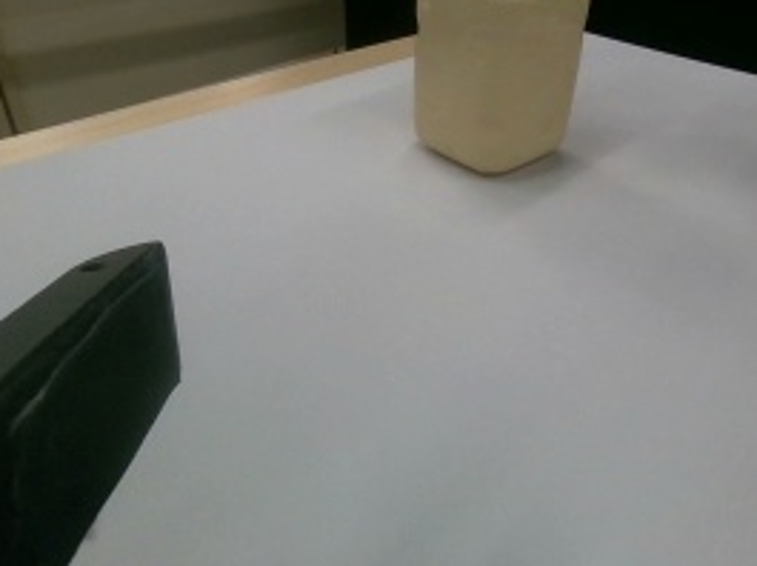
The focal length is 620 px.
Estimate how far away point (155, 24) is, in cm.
150.1
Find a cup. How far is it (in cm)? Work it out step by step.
Location: (498, 64)
Opposite edges: (414, 64), (574, 72)
Apparent span = √((574 - 414)² + (72 - 64)²) = 160 px
Physical span ≈ 9.7 cm
Distance = focal length × physical span / apparent span = 620 × 9.7 / 160 = 37.6 cm
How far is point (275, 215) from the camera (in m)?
0.342
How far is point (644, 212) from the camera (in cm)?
35.8
